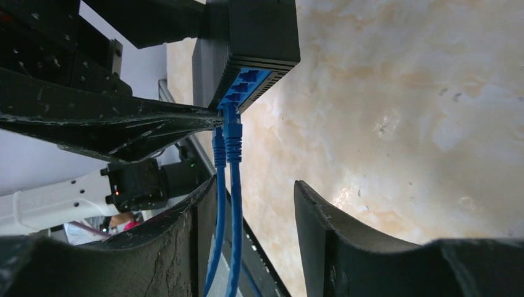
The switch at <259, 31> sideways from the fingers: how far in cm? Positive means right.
+0.3
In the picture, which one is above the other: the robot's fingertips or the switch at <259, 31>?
the switch at <259, 31>
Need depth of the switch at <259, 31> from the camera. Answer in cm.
10.0
